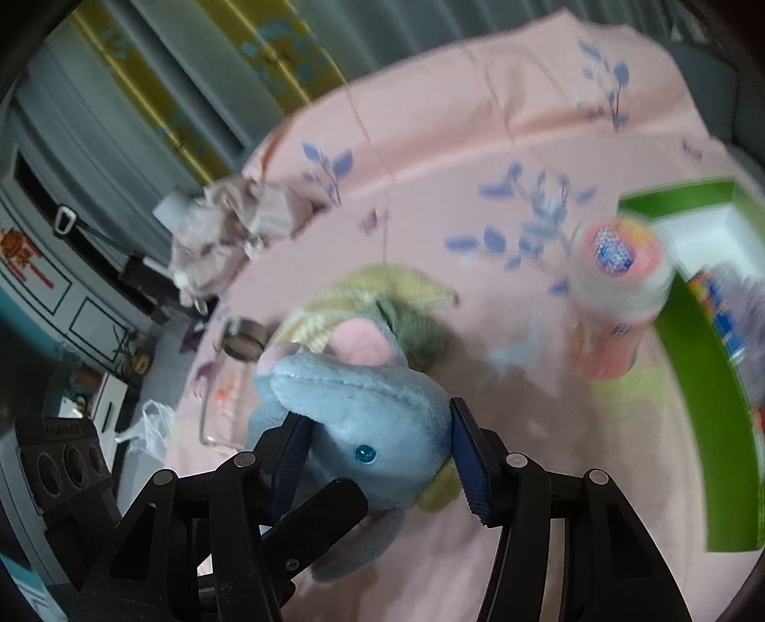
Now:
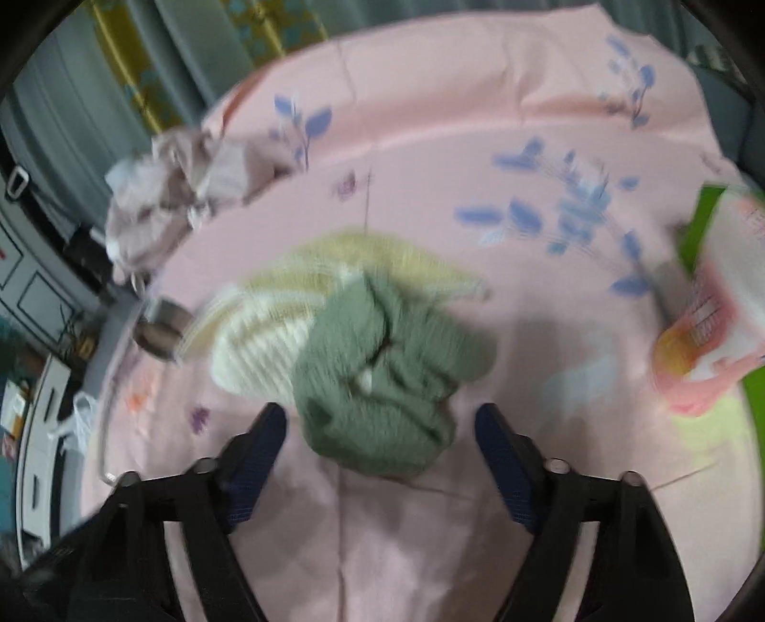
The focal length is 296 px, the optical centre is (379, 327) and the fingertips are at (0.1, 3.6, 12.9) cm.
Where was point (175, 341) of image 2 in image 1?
[255, 347]
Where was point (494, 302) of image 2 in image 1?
[461, 308]
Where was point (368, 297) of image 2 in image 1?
[378, 311]
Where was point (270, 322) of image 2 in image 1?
[325, 330]
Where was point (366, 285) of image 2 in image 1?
[376, 304]
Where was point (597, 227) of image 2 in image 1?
[548, 242]
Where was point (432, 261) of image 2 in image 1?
[423, 282]
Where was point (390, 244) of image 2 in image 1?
[396, 274]
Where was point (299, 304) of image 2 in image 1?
[341, 318]
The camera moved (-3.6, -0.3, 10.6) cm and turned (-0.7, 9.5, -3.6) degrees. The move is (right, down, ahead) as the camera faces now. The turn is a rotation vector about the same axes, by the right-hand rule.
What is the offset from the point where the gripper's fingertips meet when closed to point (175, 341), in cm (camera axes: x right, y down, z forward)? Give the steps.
Same point in image 1: (255, 347)
Lens distortion: too large to triangulate
Depth by eye ≈ 22.0 cm
Right of the camera ≈ -18.4 cm
Down from the camera ≈ 1.2 cm
Offset = (right, down, depth) − fingertips = (-18.4, 1.2, 22.0) − (0.1, 3.6, 12.9) = (-18.5, -2.4, 9.1) cm
Between the fingers? no
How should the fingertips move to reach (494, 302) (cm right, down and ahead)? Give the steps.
Same point in image 1: (461, 308)
Lens distortion: small
Without the rotation = (461, 308) rotated by (0.7, -9.5, 3.6) degrees = (411, 309)
Disparity in x = 411 − 494 = -83 px
Pixels from centre = 411 − 379 = 32 px
Depth = (focal length × move right − pixels from centre × move ahead) ÷ disparity = (296 × (-3.6) − 32 × 10.6) ÷ (-83) = (-1065.6 − 339.2) ÷ (-83) = -1404.8 ÷ (-83) = 16.9 cm
Right of the camera ≈ 7.0 cm
Down from the camera ≈ -1.5 cm
Offset = (right, down, depth) − fingertips = (7.0, -1.5, 16.9) − (0.1, 3.6, 12.9) = (6.9, -5.1, 4.0) cm
Between the fingers? no
